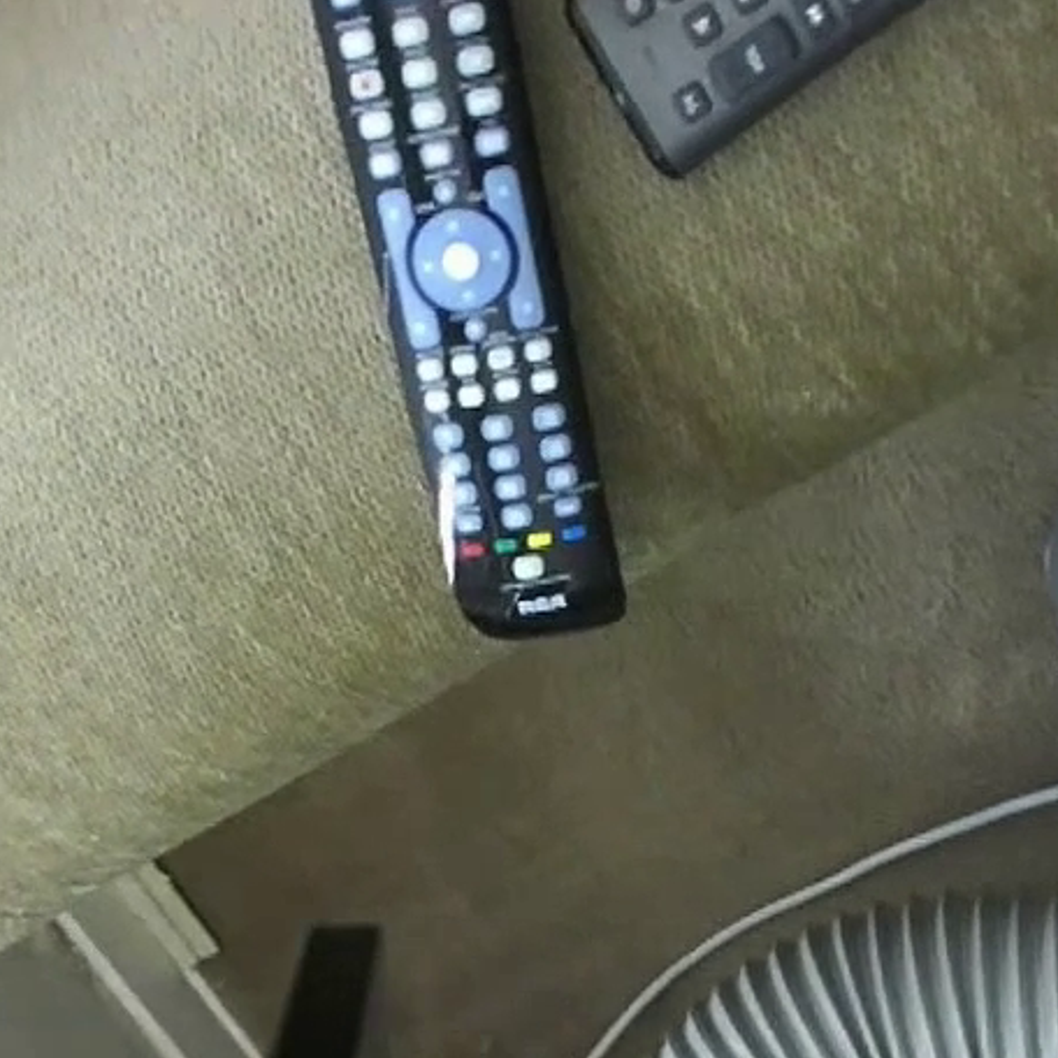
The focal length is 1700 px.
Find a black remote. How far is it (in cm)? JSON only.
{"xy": [490, 430], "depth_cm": 45.3}
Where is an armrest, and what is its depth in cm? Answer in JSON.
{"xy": [38, 527], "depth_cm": 51.6}
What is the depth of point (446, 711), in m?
1.287
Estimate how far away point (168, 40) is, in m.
0.473
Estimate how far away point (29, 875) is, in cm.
60.4
